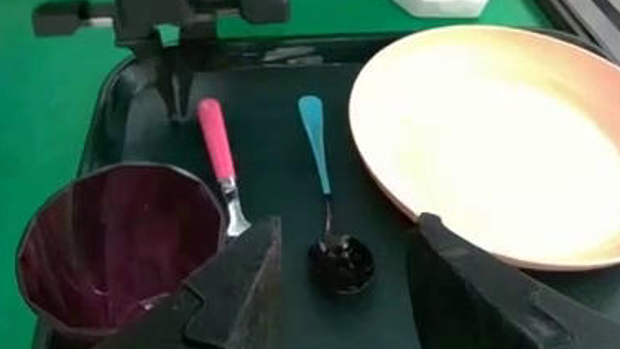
Q1. How far must the end effector move forward until its tips are level with the light blue handle?
A1. 34.6 cm

Q2. Give me the fingertip distance to the spoon @ [337, 255].
A2. 24.2 cm

Q3. The gripper needs to line up with the light blue handle; what side-to-side move does that take?
A3. 0.6 cm left

